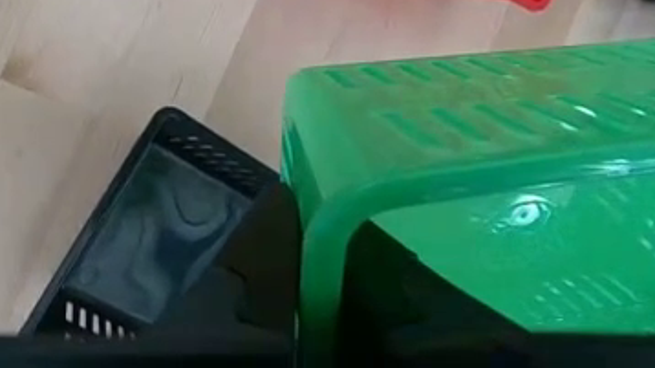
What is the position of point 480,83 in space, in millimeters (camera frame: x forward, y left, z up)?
(101, -24, 16)

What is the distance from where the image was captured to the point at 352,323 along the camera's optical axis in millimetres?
71

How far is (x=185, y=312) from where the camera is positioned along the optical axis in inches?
2.54

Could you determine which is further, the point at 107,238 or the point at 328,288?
the point at 107,238

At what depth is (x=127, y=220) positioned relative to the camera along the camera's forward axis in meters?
0.273

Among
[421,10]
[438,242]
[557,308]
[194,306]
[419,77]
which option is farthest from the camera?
[421,10]

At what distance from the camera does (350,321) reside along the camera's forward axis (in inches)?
2.81

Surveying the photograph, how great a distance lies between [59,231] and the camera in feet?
0.854

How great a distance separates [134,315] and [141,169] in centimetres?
7.2

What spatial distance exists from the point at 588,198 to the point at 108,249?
0.203 meters

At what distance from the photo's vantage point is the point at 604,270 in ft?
0.543

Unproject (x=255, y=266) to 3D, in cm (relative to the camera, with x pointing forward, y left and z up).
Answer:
(7.5, 0.9, -1.0)

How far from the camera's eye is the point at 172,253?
28.7cm

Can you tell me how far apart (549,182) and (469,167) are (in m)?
0.010

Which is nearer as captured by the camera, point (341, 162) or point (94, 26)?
point (341, 162)

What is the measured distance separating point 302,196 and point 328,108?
15 millimetres

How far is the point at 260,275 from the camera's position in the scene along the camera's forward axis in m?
0.073

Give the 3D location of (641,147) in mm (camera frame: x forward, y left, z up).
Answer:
(78, -37, 5)

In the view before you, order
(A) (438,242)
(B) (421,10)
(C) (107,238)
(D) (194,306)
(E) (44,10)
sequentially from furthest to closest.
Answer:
1. (B) (421,10)
2. (C) (107,238)
3. (E) (44,10)
4. (A) (438,242)
5. (D) (194,306)

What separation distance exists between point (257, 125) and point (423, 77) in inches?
7.83

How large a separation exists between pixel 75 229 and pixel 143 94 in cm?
7.0

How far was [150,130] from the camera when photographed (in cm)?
22.7

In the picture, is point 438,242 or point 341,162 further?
point 438,242
